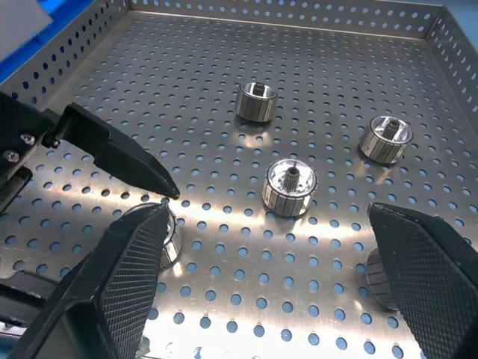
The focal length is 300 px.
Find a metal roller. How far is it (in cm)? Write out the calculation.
Location: (291, 182)
Opposite edges: (285, 216), (294, 159)
Apparent span = sqrt((294 - 285)^2 + (216 - 159)^2) = 58 px
True span: about 4.2 cm
Distance from the camera = focal length * true span / apparent span = 300 * 4.2 / 58 = 21.7 cm
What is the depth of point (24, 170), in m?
0.14
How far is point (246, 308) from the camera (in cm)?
17.8
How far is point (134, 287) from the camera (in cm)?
7.3
